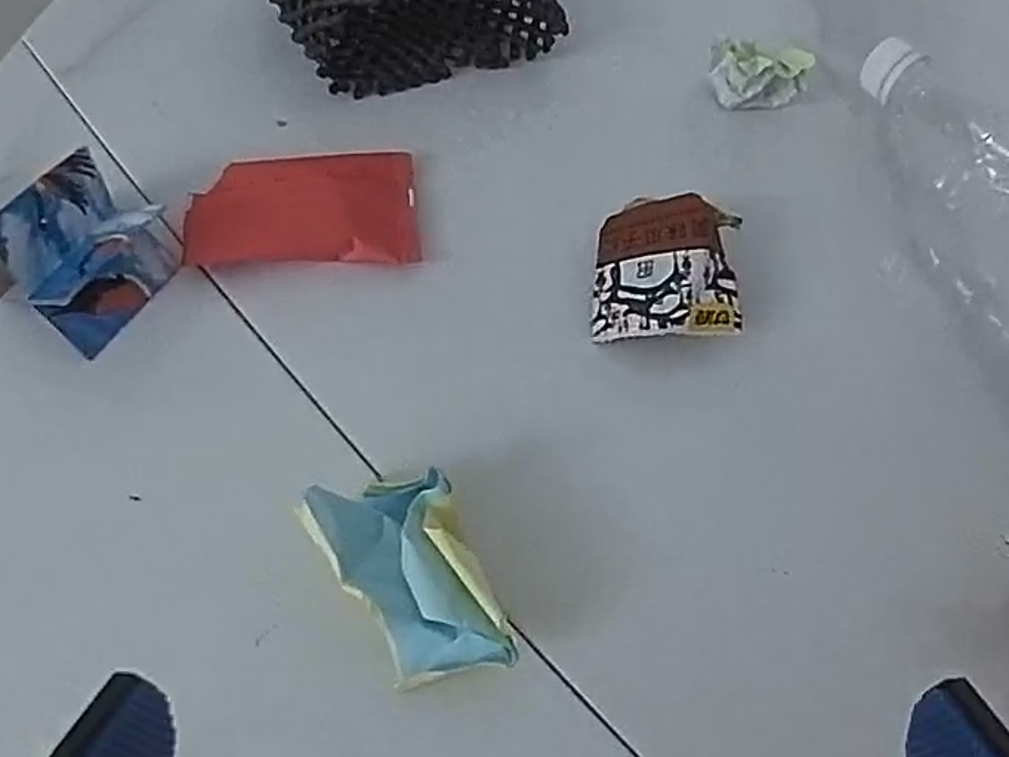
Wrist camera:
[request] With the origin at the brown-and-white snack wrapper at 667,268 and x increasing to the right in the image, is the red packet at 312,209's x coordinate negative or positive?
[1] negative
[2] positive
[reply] 1
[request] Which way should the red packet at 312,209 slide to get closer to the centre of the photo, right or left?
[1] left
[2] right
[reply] 2
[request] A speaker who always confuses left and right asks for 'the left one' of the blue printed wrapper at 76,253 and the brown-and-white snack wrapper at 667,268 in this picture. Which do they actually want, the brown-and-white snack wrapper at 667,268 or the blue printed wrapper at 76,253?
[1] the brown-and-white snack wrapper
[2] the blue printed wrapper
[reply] 1
